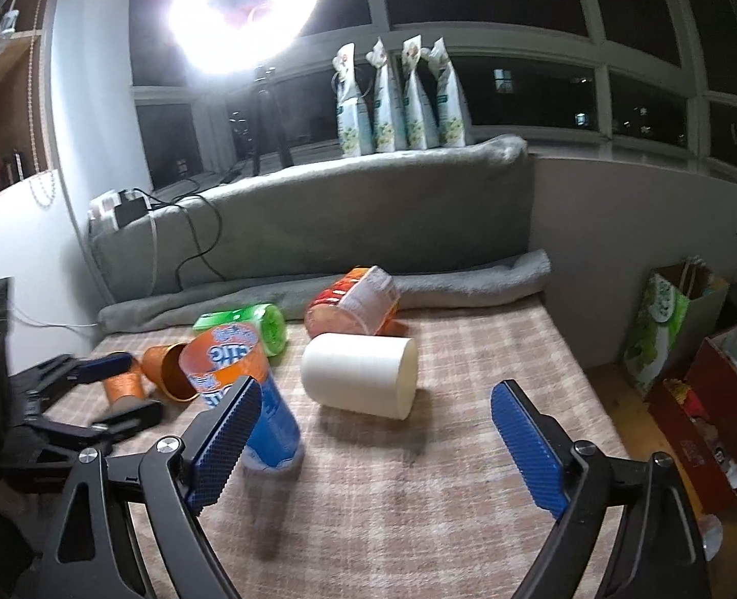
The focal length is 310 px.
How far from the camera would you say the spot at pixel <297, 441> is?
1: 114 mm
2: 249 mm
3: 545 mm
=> 2
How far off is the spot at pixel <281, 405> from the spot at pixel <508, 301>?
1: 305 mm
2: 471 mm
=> 1
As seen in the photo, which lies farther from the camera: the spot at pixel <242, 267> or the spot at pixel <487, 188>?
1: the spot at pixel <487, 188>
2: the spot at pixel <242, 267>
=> 2
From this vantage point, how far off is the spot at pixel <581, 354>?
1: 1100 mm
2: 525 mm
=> 2
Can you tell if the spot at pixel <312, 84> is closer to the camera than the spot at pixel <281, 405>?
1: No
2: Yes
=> 1
